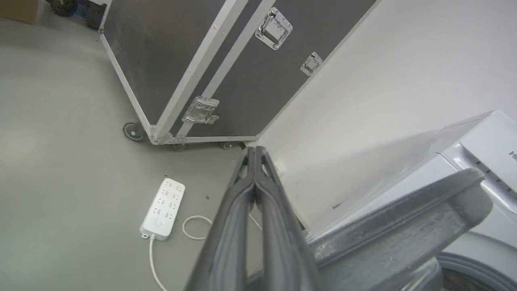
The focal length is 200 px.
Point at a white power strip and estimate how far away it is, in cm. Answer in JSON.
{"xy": [163, 206], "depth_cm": 73.5}
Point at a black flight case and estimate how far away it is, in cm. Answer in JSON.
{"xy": [169, 60], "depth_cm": 75.4}
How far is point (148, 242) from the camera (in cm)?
63.7
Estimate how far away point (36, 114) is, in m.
0.71
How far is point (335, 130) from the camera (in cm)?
111.2
